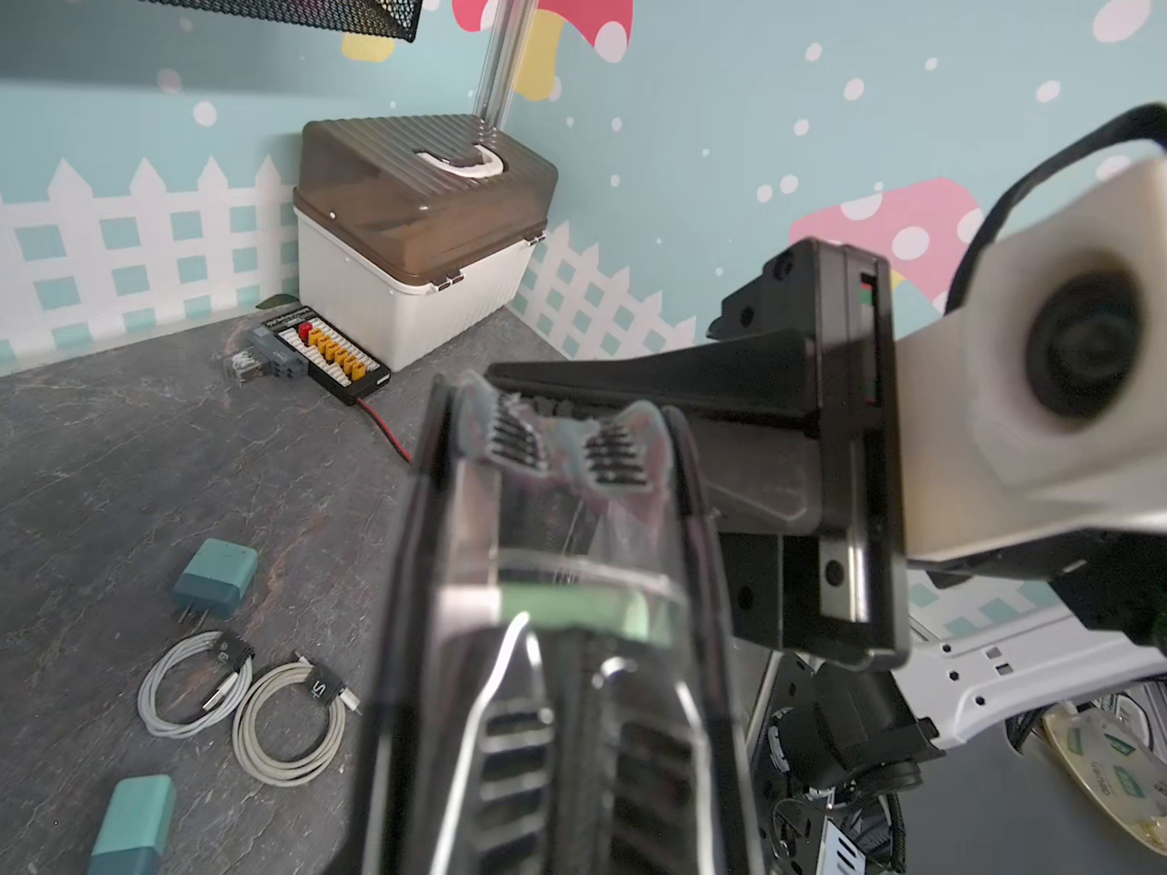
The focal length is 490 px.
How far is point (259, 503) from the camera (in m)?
0.451
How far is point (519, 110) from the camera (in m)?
0.737
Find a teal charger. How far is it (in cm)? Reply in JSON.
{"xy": [214, 577], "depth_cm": 37.3}
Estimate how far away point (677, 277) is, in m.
0.689
